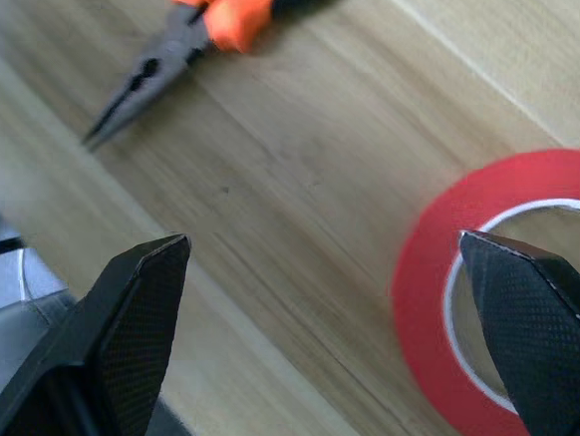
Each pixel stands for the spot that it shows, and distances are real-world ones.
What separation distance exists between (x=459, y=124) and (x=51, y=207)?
0.580ft

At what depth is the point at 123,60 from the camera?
17.1 centimetres

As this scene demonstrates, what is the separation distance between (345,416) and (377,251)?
65mm

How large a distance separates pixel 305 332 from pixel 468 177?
85 millimetres

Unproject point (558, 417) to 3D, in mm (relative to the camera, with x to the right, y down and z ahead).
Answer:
(46, 34, 67)

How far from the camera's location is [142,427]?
0.072 meters

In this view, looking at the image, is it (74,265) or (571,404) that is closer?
(571,404)

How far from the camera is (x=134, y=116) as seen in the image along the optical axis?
164mm

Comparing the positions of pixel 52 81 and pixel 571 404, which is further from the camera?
pixel 52 81

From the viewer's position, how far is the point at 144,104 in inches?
6.34

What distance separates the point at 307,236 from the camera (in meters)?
0.155

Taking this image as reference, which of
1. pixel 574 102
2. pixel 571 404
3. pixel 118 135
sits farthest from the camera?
pixel 118 135

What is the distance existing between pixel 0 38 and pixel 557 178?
0.812ft

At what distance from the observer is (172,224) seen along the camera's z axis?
165 mm

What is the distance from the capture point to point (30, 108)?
0.590 feet

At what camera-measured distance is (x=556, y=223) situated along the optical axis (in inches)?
5.38

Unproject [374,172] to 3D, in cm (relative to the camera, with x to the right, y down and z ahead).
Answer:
(3.2, -1.8, 15.1)

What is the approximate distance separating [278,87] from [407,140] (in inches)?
2.17

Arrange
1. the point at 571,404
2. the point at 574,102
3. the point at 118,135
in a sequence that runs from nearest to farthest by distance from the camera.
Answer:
1. the point at 571,404
2. the point at 574,102
3. the point at 118,135

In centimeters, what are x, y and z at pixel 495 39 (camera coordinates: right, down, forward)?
(7.8, -6.7, 14.7)

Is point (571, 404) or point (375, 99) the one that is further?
point (375, 99)

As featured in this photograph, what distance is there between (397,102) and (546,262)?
0.094 m

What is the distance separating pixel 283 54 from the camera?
0.158 m
